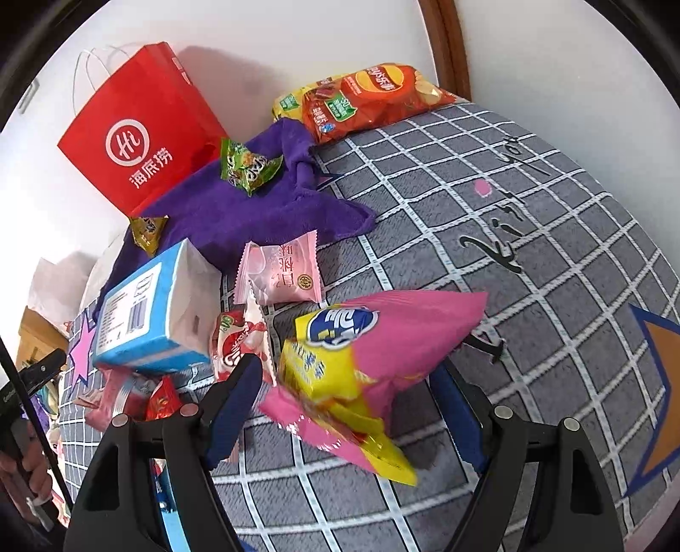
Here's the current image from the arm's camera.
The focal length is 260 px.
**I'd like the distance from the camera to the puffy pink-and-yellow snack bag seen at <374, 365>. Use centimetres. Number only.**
8.4

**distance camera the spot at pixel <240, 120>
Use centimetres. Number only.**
39.7

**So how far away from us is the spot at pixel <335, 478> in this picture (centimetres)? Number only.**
11.5

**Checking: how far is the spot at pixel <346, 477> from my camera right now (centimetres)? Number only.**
11.4

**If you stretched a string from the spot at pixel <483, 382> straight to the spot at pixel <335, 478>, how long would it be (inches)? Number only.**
3.7

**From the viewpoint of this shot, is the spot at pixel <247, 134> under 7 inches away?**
no

